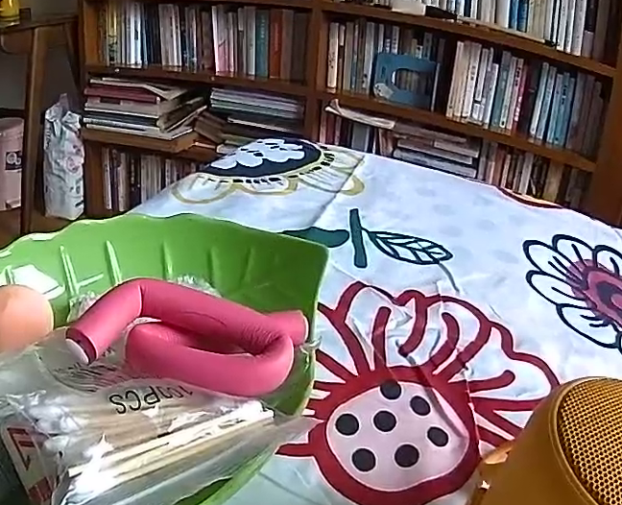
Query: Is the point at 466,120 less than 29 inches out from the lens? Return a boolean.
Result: False
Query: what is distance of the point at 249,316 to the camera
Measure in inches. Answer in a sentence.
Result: The point at 249,316 sits 8.4 inches from the camera.
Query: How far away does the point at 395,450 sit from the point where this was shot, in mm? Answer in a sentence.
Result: The point at 395,450 sits 236 millimetres from the camera.
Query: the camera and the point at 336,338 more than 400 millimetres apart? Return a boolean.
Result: False
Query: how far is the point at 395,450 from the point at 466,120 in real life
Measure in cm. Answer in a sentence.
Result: The Euclidean distance from the point at 466,120 to the point at 395,450 measures 141.0 centimetres.
